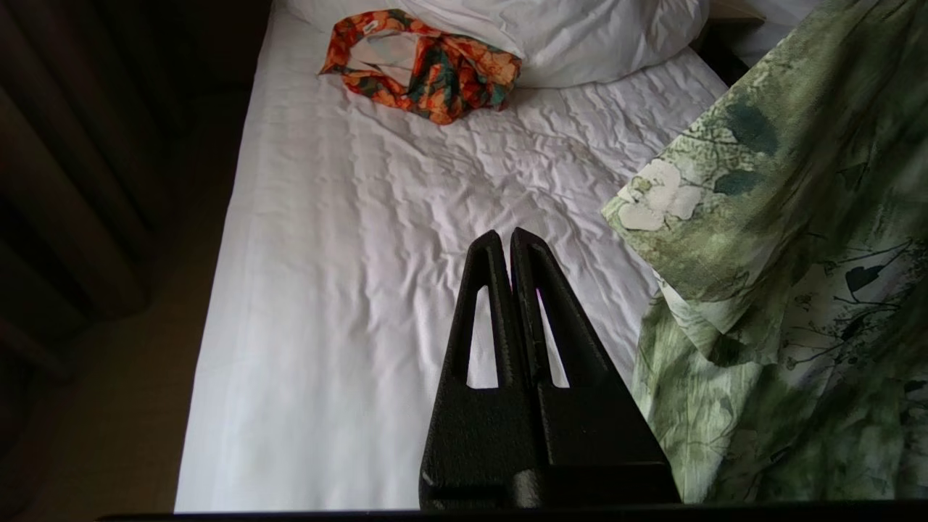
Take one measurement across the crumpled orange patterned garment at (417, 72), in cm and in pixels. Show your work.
True span: about 18.9 cm
Edges: (404, 109), (435, 28)
Span in pixels = sqrt((435 - 404)^2 + (109 - 28)^2) = 87 px
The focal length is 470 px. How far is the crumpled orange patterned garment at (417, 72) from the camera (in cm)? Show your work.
Distance from the camera = focal length * true span / span in pixels = 470 * 18.9 / 87 = 102.1 cm
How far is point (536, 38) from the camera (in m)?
1.042
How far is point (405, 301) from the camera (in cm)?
70.4
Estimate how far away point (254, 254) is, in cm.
74.3
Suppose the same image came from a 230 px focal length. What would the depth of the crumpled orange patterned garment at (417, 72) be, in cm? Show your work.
Distance from the camera = focal length * true span / span in pixels = 230 * 18.9 / 87 = 50.0 cm
